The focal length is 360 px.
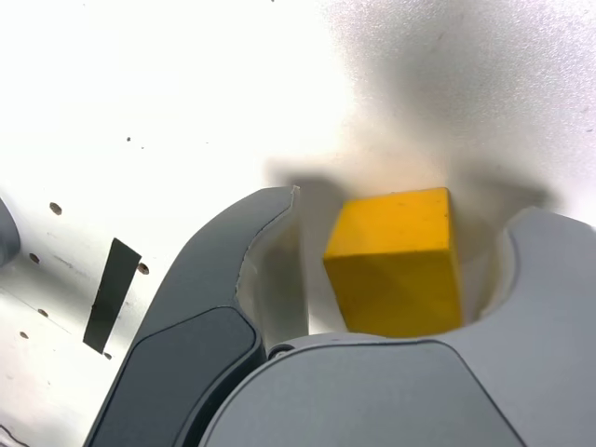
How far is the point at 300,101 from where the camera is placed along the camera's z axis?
0.449ft

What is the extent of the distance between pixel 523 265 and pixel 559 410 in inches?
1.24

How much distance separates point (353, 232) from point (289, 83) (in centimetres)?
6.0

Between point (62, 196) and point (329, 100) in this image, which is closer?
point (329, 100)

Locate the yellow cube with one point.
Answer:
(396,264)

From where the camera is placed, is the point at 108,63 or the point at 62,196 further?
the point at 62,196

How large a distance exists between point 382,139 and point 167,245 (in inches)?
5.29

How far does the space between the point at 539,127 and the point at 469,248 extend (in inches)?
2.04

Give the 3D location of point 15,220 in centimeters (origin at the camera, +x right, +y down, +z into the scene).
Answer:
(-18.9, -0.3, 24.3)

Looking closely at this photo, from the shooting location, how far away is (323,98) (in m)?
0.133

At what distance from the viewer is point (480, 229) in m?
0.141

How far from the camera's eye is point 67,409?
0.418 meters

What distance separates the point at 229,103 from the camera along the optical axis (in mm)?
147

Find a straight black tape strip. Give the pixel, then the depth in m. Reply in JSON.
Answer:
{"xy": [112, 293], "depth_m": 0.252}

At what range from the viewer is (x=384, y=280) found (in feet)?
0.374

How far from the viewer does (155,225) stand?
20.1cm

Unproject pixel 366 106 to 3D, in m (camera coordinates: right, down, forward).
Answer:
(0.026, -0.042, 0.130)

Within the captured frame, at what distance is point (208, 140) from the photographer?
16.0cm

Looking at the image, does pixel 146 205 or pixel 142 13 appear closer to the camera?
pixel 142 13
